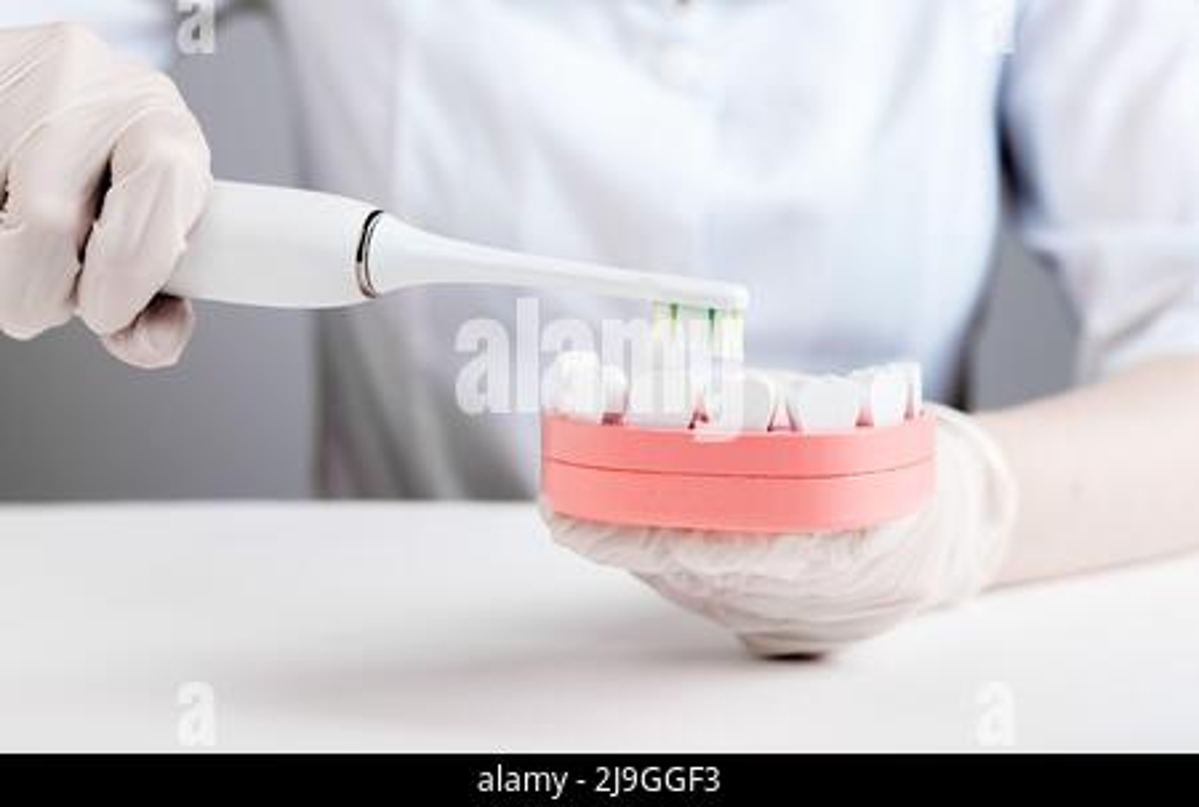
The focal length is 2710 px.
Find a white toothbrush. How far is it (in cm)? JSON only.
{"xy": [379, 257], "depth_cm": 55.9}
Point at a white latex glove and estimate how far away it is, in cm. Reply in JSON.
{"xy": [827, 568], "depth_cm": 55.9}
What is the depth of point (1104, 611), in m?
0.68
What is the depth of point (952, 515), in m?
0.62
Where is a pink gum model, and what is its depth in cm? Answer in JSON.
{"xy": [736, 478], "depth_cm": 53.8}
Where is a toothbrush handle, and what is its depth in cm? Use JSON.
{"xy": [273, 249], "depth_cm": 55.9}
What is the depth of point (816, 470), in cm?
54.0
